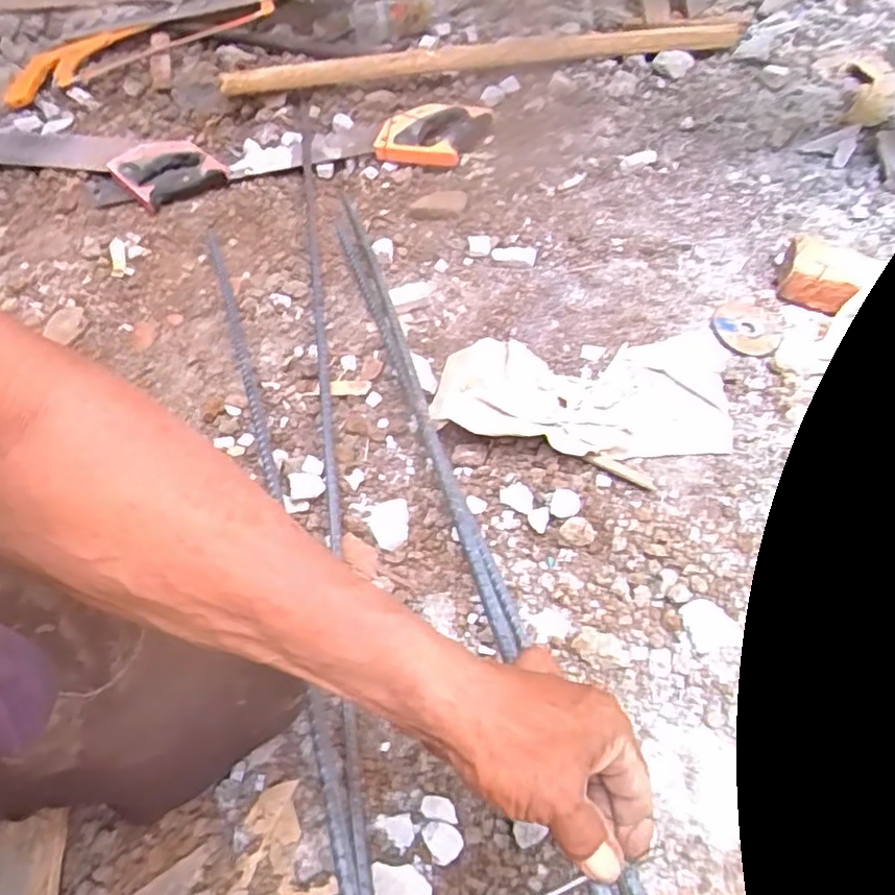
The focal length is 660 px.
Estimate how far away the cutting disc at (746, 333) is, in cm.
69.2
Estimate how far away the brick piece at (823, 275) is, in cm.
71.0
